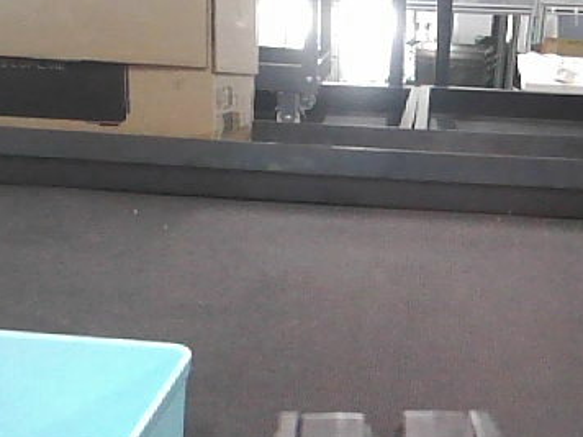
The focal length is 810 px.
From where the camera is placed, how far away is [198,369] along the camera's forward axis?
66.5 cm

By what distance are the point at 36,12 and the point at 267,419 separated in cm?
67.8

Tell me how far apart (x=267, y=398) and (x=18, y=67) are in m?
0.650

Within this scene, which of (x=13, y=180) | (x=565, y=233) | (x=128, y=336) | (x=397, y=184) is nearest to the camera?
(x=128, y=336)

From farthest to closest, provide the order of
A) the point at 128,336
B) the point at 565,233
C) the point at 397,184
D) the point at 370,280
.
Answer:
the point at 397,184, the point at 565,233, the point at 370,280, the point at 128,336

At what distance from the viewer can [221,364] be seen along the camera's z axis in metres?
0.671

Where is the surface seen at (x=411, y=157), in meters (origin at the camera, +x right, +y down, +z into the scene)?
(0.148, -0.075, 0.996)

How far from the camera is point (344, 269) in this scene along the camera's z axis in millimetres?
852

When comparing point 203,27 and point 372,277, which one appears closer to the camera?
point 372,277

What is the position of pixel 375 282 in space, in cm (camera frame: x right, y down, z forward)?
(8.5, 6.5, 81.6)

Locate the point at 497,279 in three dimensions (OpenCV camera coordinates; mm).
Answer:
(212, 63, 821)

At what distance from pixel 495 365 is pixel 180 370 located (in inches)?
11.73

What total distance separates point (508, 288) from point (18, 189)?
0.653 m

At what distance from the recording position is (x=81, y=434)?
526 millimetres

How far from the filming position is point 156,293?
31.46 inches

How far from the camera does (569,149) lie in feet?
4.081

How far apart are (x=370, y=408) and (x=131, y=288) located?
308 mm

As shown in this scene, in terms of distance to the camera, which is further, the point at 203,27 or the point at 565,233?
the point at 203,27

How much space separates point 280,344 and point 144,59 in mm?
496

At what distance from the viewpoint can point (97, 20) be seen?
1.045 metres

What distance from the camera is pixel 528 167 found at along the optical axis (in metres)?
0.971

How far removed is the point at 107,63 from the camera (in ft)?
3.480

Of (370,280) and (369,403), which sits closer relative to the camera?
(369,403)
